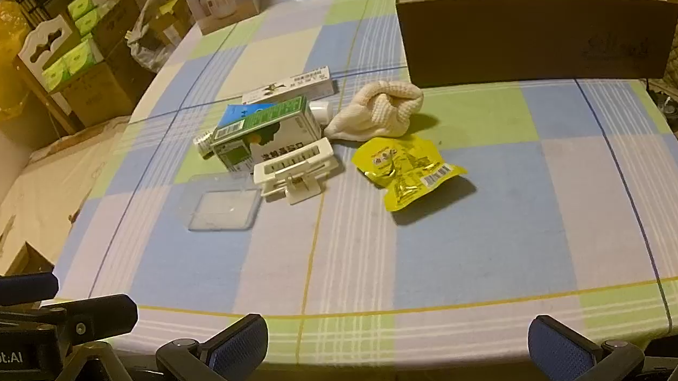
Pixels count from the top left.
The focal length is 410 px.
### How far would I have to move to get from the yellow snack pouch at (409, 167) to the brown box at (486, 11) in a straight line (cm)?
Looks like 19.5 cm.

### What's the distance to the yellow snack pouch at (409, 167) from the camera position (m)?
The yellow snack pouch at (409, 167) sits about 0.375 m away.

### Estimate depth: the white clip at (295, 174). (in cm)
The camera is 38.6 cm from the white clip at (295, 174).

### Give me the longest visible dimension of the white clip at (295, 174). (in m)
Roughly 0.085 m at its longest.

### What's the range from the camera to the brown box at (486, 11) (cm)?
Estimated at 38.5 cm.

